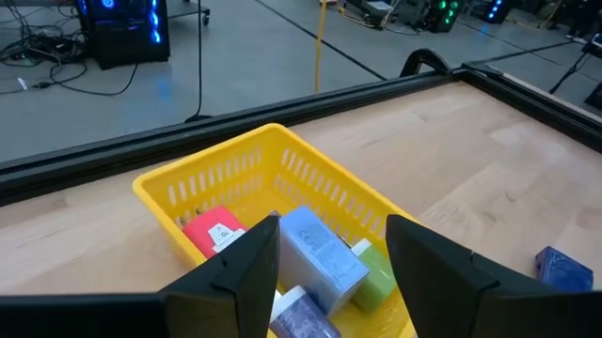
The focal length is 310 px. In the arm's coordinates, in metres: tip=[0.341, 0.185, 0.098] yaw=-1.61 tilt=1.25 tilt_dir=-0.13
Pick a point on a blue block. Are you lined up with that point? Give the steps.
Blue block: pixel (562, 272)
Spot straight below the gripper: (288, 319)
Error right in the picture ≈ 0.216 m
Error up in the picture ≈ 0.061 m
Picture right, in the arm's axes = (cos(yaw), sin(yaw)) = (cos(-1.61), sin(-1.61)) = (-0.039, -0.999)
Picture up, in the arm's axes = (-sin(yaw), cos(yaw)) = (0.999, -0.039)
Move = error right × picture right + error up × picture up = 0.216 × (-0.039, -0.999) + 0.061 × (0.999, -0.039) = (0.053, -0.218) m
Goal = tip + move = (0.341, 0.185) + (0.053, -0.218) = (0.394, -0.033) m
Distance to move = √(0.053² + (-0.218)²) = 0.224 m
Lined up (within 0.02 m)? 0.224 ≥ 0.02, so no
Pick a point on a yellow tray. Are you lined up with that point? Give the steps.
Yellow tray: pixel (260, 174)
Spot straight below the gripper: (288, 319)
Error right in the picture ≈ -0.026 m
Error up in the picture ≈ 0.114 m
Picture right, in the arm's axes = (cos(yaw), sin(yaw)) = (cos(-1.61), sin(-1.61)) = (-0.039, -0.999)
Picture up, in the arm's axes = (-sin(yaw), cos(yaw)) = (0.999, -0.039)
Move = error right × picture right + error up × picture up = -0.026 × (-0.039, -0.999) + 0.114 × (0.999, -0.039) = (0.115, 0.022) m
Goal = tip + move = (0.341, 0.185) + (0.115, 0.022) = (0.456, 0.207) m
Distance to move = √(0.115² + 0.022²) = 0.117 m
Lined up (within 0.02 m)? 0.117 ≥ 0.02, so no
